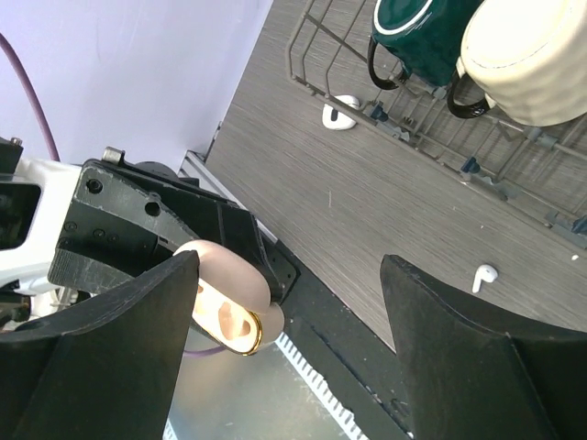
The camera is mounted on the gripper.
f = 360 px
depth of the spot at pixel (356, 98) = 47.3 centimeters
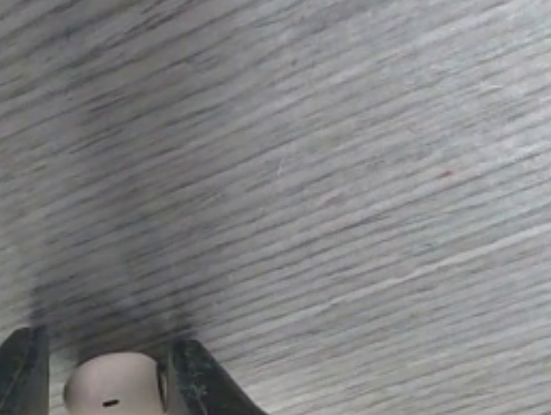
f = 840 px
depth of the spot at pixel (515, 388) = 15.5 centimeters
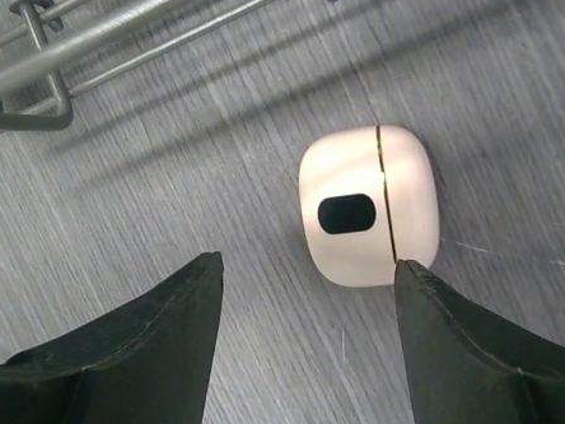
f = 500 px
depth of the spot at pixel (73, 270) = 21.3 centimeters
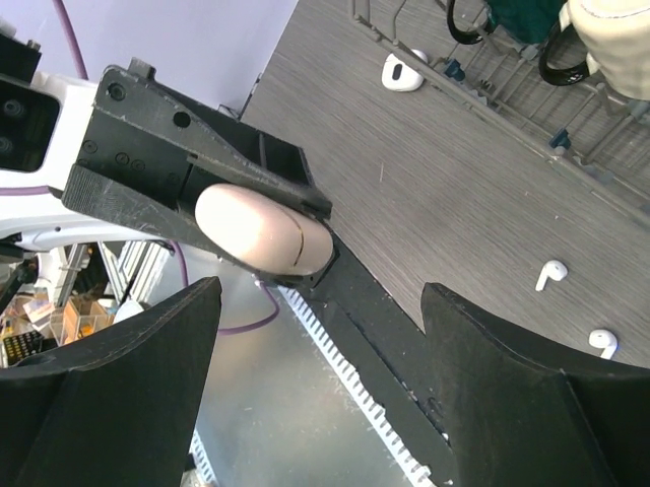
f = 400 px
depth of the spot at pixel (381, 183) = 47.8 centimeters
